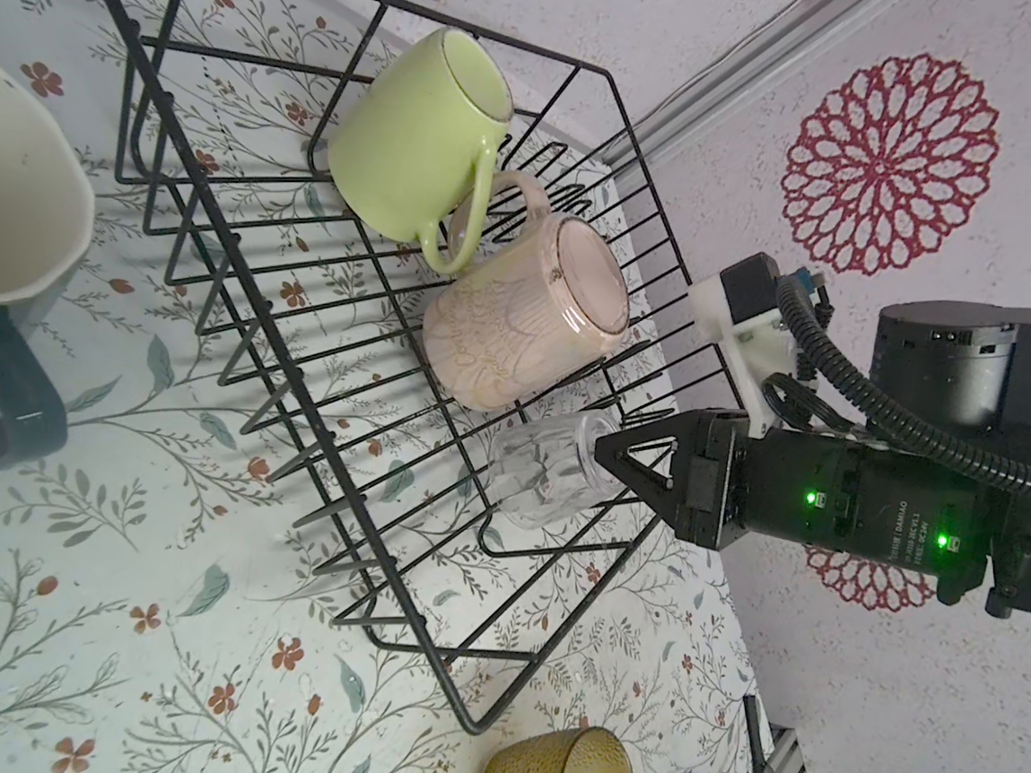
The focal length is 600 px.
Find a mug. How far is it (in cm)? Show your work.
Pixel: (415, 146)
Endpoints: (365, 94), (490, 179)
Size in the image = √((490 − 365)² + (179 − 94)²) = 151 px
Real size ≈ 8.7 cm
Distance from the camera = focal length × real size / size in the image = 600 × 8.7 / 151 = 34.6 cm
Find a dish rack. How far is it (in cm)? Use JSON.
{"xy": [265, 232], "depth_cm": 37.1}
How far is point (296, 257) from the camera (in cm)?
38.3
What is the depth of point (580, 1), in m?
0.587
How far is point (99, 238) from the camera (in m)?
0.300
